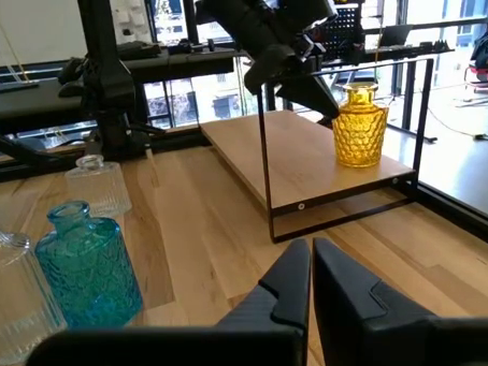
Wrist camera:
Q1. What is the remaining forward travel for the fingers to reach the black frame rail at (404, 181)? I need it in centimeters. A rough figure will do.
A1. roughly 35 cm

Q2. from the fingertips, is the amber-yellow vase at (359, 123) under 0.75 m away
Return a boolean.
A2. true

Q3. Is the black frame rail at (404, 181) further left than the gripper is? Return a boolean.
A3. false

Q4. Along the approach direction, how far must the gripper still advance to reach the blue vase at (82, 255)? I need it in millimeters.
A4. roughly 133 mm

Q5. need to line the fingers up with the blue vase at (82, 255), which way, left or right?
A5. left

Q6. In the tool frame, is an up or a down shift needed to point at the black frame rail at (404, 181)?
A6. down

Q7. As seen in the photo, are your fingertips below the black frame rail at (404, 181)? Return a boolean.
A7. true

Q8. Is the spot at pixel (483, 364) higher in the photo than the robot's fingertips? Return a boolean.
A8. false

